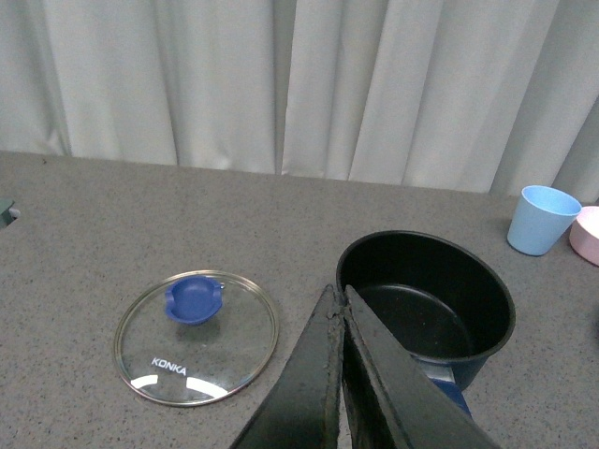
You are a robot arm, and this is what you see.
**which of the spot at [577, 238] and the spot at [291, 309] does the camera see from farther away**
the spot at [577, 238]

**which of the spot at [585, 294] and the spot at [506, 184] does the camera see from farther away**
the spot at [506, 184]

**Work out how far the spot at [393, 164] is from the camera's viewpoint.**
667 mm

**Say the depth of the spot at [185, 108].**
640 mm

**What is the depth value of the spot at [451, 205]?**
649 mm

